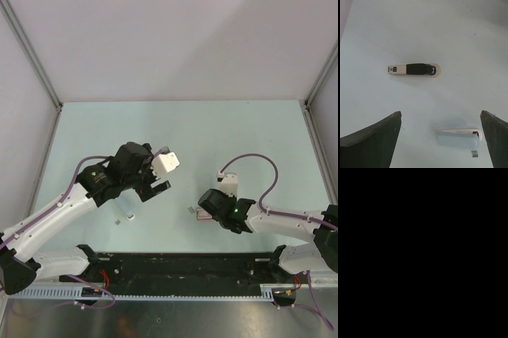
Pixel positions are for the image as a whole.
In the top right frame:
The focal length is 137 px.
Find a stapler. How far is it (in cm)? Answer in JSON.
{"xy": [460, 138], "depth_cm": 29.1}
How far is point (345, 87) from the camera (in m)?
0.486
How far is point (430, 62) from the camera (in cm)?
36.1
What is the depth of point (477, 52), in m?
0.318
